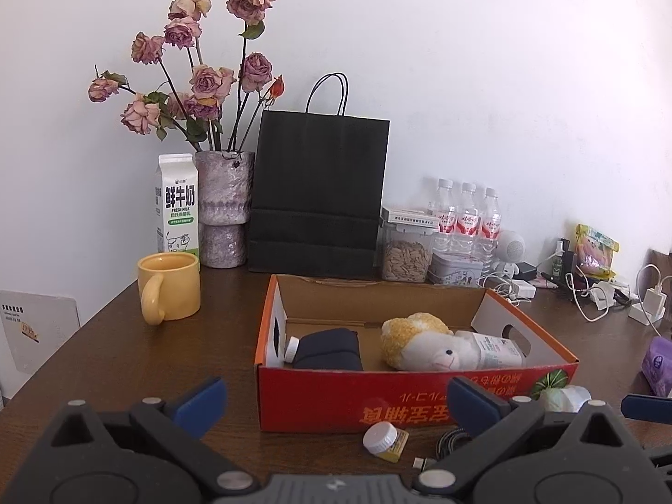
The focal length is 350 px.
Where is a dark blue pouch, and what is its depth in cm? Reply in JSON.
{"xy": [330, 351], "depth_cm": 35.0}
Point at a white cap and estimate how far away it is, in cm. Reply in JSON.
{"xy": [386, 441], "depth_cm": 25.7}
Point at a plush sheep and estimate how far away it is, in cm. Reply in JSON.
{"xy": [425, 349], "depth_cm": 33.8}
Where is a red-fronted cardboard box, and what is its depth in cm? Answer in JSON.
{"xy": [399, 402], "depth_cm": 27.6}
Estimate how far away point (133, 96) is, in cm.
61.6
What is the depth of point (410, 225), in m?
0.648
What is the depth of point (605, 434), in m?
0.064
